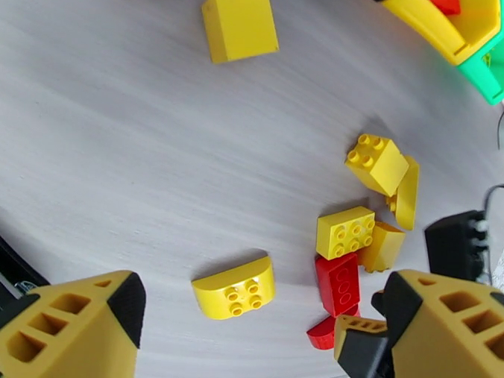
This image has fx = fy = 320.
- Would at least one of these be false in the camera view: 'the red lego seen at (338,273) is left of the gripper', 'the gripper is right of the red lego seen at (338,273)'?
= yes
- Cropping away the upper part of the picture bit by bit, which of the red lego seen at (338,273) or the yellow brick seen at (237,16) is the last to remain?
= the red lego
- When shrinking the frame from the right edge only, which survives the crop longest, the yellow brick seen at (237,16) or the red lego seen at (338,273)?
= the yellow brick
